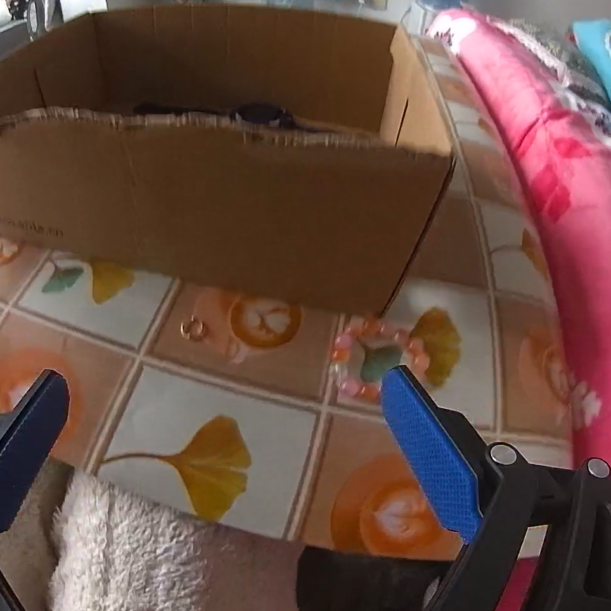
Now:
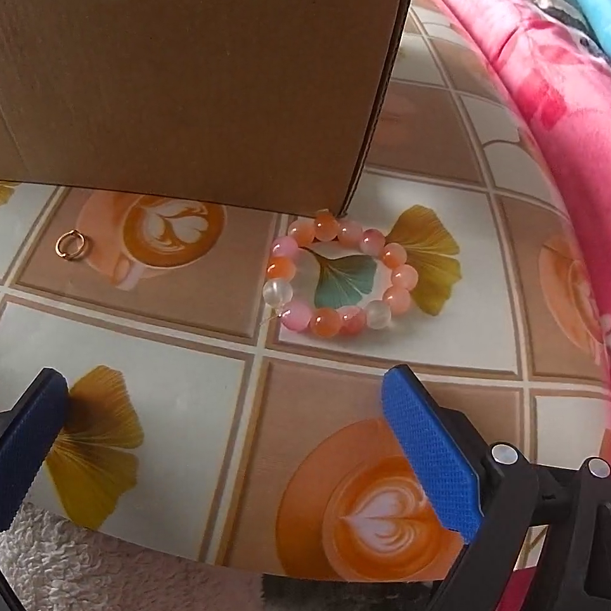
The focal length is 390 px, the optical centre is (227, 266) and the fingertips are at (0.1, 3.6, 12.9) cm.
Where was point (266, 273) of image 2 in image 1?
[330, 357]
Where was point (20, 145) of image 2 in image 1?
[146, 245]
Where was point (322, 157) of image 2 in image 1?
[372, 283]
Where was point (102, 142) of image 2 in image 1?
[219, 258]
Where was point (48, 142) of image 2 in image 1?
[171, 248]
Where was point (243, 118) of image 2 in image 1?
[324, 257]
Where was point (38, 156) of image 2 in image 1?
[160, 255]
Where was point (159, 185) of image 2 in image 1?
[253, 286]
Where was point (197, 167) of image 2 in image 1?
[284, 278]
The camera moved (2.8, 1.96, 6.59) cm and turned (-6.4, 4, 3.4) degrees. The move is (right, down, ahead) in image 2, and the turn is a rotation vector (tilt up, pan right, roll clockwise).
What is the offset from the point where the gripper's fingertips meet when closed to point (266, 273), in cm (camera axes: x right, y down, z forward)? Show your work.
Same point in image 1: (330, 357)
Lens distortion: too large to triangulate
Estimated depth ≈ 13.2 cm
Right of the camera = (x - centre x) * depth / focal length = (266 - 227) * 13.2 / 390 = 1.3 cm
Down from the camera = (y - centre y) * depth / focal length = (273 - 266) * 13.2 / 390 = 0.2 cm
From the fingertips = (right, down, depth) - fingertips = (1.3, 0.2, 13.2) - (0.1, 3.6, 12.9) = (1.2, -3.4, 0.3) cm
Would closing now pinch that exact spot? no
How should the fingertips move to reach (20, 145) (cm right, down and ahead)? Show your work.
Same point in image 1: (146, 245)
Lens distortion: too large to triangulate
Estimated depth ≈ 14.1 cm
Right of the camera ≈ -8.7 cm
Down from the camera ≈ -5.1 cm
From the fingertips = (right, down, depth) - fingertips = (-8.7, -5.1, 14.1) - (0.1, 3.6, 12.9) = (-8.8, -8.7, 1.2) cm
Would closing now pinch that exact spot? no
